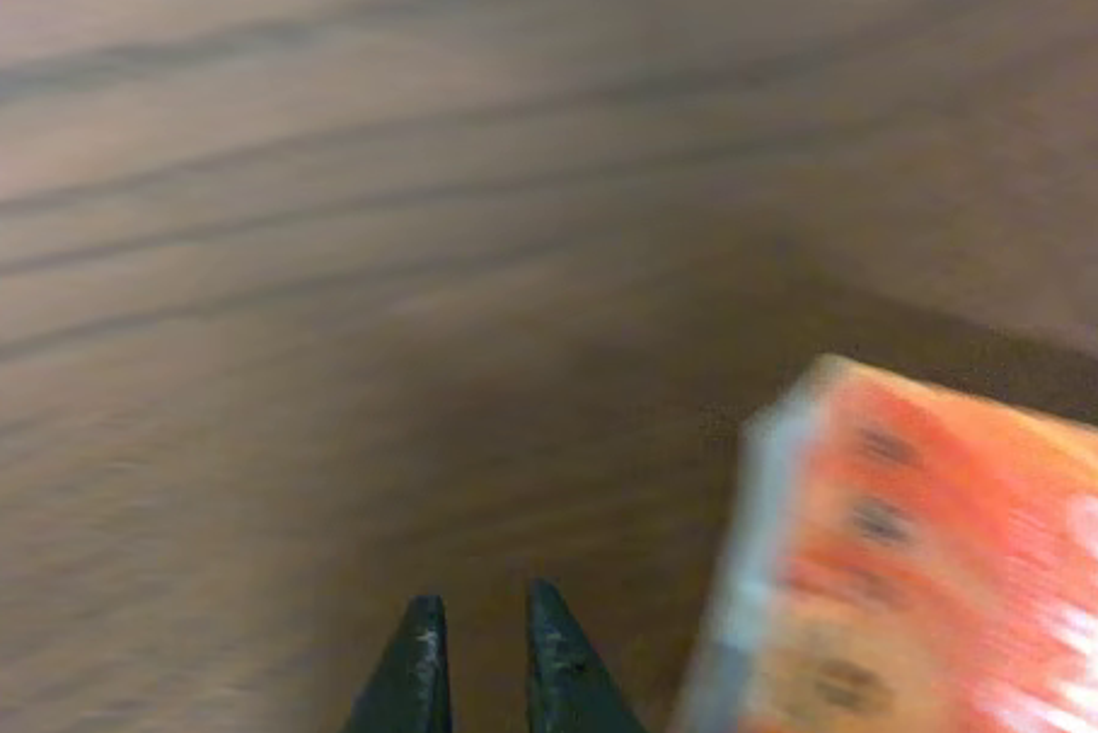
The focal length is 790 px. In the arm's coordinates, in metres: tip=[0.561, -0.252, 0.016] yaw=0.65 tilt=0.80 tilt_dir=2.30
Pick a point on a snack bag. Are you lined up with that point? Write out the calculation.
Snack bag: pixel (968, 647)
Where the gripper would land, going straight down: (468, 660)
Error right in the image ≈ 0.054 m
Error up in the image ≈ 0.002 m
Image right, in the arm's axes = (cos(yaw), sin(yaw)) = (cos(0.65), sin(0.65)) = (0.796, 0.605)
Image up, in the arm's axes = (-sin(yaw), cos(yaw)) = (-0.605, 0.796)
Move = error right × image right + error up × image up = 0.054 × (0.796, 0.605) + 0.002 × (-0.605, 0.796) = (0.042, 0.034) m
Goal = tip + move = (0.561, -0.252) + (0.042, 0.034) = (0.603, -0.218) m
Distance to move = √(0.042² + 0.034²) = 0.054 m
Lined up (within 0.02 m)? 0.054 ≥ 0.02, so no
